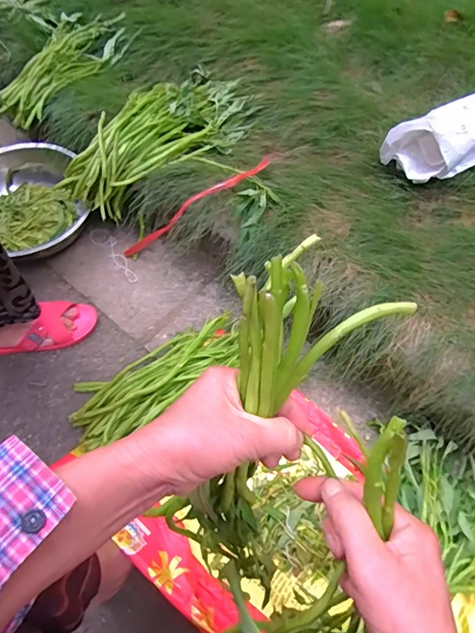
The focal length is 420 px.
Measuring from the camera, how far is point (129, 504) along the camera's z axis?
0.868 feet

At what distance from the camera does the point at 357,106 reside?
3.372 ft

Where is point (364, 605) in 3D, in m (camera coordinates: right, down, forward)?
(0.074, 0.169, 0.246)

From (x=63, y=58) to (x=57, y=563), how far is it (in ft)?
3.728

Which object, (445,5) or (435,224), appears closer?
(435,224)

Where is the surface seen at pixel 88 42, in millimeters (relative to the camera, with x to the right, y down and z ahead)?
(-389, -719, 1098)

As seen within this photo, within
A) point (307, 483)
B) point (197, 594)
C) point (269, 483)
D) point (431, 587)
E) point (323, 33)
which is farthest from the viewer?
point (323, 33)

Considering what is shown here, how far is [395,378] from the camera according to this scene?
733 mm

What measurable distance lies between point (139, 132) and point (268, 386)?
0.767 metres

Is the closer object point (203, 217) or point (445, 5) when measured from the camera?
point (203, 217)

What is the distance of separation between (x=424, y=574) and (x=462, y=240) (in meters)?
0.760

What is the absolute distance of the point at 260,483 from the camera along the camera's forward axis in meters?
0.747

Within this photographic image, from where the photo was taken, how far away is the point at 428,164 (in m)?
0.933

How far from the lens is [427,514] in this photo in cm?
68.0

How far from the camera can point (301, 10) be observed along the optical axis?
1247mm

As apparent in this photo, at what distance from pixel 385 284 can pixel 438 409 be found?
23.1cm

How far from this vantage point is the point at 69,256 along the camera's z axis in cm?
97.6

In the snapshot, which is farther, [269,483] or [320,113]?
[320,113]

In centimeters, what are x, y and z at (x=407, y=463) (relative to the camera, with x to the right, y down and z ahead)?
(30.7, 26.5, 75.7)

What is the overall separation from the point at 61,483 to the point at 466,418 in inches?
26.11

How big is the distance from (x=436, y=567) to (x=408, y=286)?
0.598m

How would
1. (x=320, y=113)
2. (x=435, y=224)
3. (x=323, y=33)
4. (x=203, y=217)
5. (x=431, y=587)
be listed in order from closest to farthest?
1. (x=431, y=587)
2. (x=203, y=217)
3. (x=435, y=224)
4. (x=320, y=113)
5. (x=323, y=33)

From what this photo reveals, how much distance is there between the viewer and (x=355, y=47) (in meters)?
1.137
